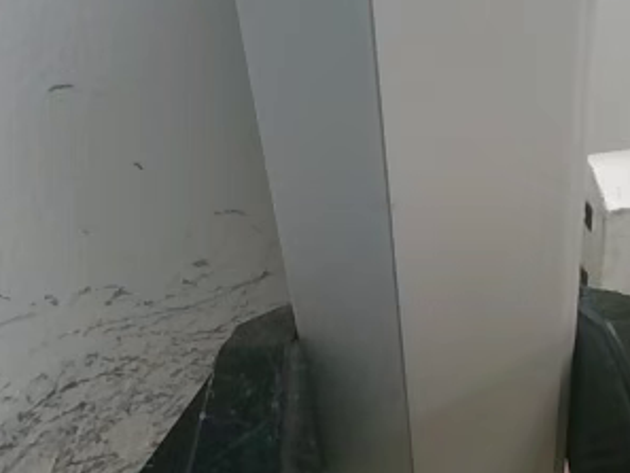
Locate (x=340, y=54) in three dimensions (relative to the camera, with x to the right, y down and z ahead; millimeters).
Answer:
(2, -14, 68)

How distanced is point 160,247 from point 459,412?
0.08 m

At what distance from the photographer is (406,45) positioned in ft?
0.21

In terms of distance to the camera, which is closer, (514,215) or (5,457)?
(514,215)

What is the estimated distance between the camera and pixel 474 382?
0.262ft

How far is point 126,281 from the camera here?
0.481 feet

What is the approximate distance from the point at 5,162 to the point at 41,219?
11mm

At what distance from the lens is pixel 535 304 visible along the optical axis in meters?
0.08

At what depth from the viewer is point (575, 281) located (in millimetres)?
79

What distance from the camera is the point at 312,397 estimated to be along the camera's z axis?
0.09m

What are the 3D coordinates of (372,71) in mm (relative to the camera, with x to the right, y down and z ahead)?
(5, -13, 66)

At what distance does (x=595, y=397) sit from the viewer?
0.255 ft

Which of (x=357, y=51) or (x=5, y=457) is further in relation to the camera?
(x=5, y=457)

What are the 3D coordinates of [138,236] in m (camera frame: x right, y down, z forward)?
(-0.029, 0.000, 0.144)

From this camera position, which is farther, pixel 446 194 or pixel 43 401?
pixel 43 401

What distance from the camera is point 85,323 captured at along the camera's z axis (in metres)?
0.14

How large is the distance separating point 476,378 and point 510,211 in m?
0.02

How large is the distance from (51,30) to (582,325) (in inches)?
3.21

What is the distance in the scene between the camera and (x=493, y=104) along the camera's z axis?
0.07m

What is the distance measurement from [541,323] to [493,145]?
2.0cm

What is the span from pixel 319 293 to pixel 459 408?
0.02 m
